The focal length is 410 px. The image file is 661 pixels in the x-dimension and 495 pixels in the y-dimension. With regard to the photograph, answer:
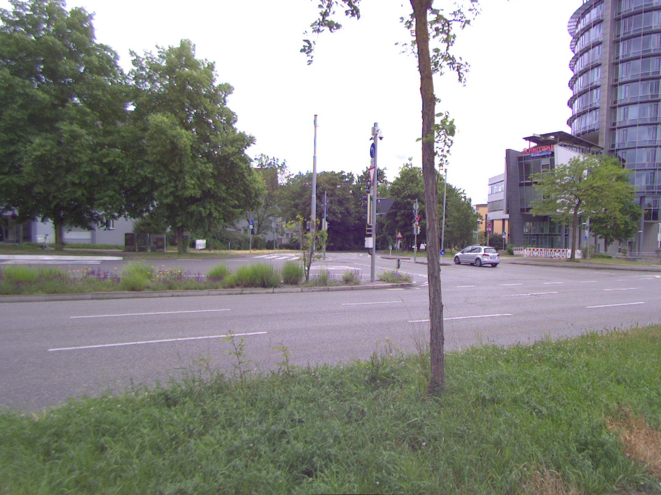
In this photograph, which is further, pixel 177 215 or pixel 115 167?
pixel 177 215

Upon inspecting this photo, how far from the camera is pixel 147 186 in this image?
1103 inches

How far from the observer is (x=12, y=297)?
1070 cm

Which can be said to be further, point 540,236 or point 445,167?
point 540,236

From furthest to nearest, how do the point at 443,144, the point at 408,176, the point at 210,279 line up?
the point at 408,176 > the point at 210,279 > the point at 443,144

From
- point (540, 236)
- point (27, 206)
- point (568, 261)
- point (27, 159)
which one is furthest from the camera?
point (540, 236)

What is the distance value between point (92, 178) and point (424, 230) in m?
28.0

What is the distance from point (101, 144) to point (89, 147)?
2.46ft

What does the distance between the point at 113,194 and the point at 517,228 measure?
172 feet

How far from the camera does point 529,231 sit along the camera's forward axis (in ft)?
221

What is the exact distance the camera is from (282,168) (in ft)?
223

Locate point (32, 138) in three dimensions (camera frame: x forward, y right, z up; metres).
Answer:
(24.89, -17.29, 6.09)

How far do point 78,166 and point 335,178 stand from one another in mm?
40901

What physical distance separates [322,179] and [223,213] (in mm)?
32955

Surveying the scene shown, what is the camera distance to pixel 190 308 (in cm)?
999

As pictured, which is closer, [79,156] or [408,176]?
[79,156]

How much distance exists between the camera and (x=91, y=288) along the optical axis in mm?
11760

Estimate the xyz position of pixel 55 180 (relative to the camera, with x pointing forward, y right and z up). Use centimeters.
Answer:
(2564, -1650, 385)

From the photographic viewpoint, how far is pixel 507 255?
4301 centimetres

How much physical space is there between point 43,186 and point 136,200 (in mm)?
5125

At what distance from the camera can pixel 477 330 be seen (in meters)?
7.45

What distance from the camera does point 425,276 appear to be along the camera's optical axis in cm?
320

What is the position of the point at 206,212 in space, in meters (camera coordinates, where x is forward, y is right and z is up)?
(29.87, -8.84, 2.42)
